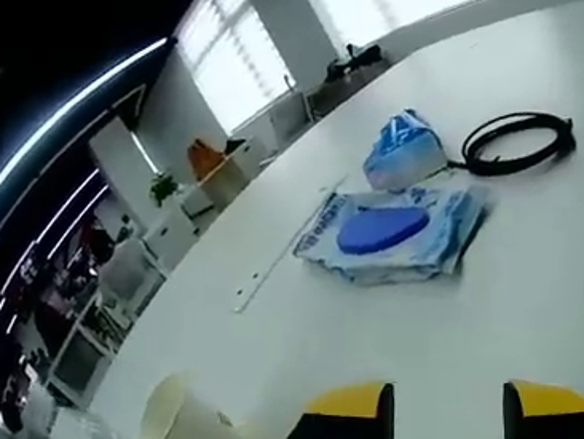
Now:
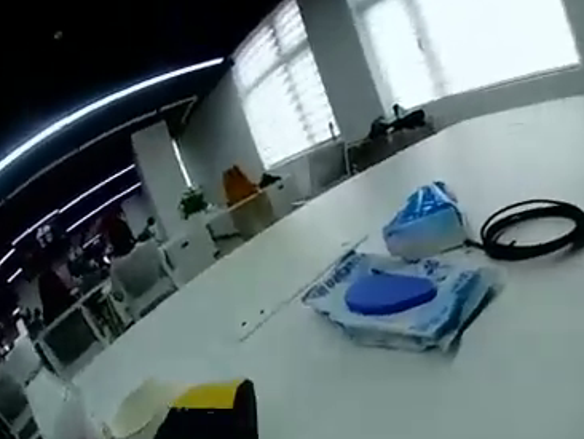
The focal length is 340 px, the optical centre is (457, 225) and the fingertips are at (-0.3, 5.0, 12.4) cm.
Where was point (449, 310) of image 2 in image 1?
[447, 234]
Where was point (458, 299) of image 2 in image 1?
[454, 221]
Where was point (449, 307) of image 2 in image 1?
[446, 230]
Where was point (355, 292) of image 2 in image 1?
[346, 234]
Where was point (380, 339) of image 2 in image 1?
[381, 275]
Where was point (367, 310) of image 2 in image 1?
[362, 249]
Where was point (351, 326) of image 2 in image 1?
[350, 268]
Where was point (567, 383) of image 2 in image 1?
[580, 291]
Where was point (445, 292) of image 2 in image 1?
[439, 217]
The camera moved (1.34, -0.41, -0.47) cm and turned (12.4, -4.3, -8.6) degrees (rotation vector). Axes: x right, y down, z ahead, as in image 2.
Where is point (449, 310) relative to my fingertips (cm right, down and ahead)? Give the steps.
Match in image 1: (447, 234)
Lens distortion: small
With the camera's turn undone = (447, 234) rotated by (-12.4, 4.3, 8.6) degrees = (466, 309)
Shift in x = 466 - 449 = 17 px
Pixels from centre = 466 - 457 = 9 px
Depth = (focal length * move right - pixels from centre * move ahead) / shift = (340 * 1.34 - 9 * (-0.47)) / 17 = (455.6 - (-4.23)) / 17 = 459.83 / 17 = 27.0 cm
Right of the camera = (x - centre x) * depth / focal length = (449 - 457) * 27.0 / 340 = -0.6 cm
Down from the camera = (y - centre y) * depth / focal length = (310 - 225) * 27.0 / 340 = 6.8 cm
From the fingertips = (right, down, depth) - fingertips = (-0.6, 6.8, 27.0) - (-0.3, 5.0, 12.4) = (-0.3, 1.8, 14.6) cm
Is that point where the fingertips would close? no
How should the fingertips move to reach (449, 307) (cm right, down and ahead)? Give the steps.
Match in image 1: (446, 230)
Lens distortion: small
With the camera's turn undone = (446, 230) rotated by (-12.4, 4.3, 8.6) degrees = (465, 305)
Shift in x = 465 - 449 = 16 px
Pixels from centre = 465 - 457 = 8 px
Depth = (focal length * move right - pixels from centre * move ahead) / shift = (340 * 1.34 - 8 * (-0.47)) / 16 = (455.6 - (-3.76)) / 16 = 459.36 / 16 = 28.7 cm
Right of the camera = (x - centre x) * depth / focal length = (449 - 457) * 28.7 / 340 = -0.7 cm
Down from the camera = (y - centre y) * depth / focal length = (307 - 225) * 28.7 / 340 = 6.9 cm
From the fingertips = (right, down, depth) - fingertips = (-0.7, 6.9, 28.7) - (-0.3, 5.0, 12.4) = (-0.4, 1.9, 16.3) cm
Is that point where the fingertips would close? no
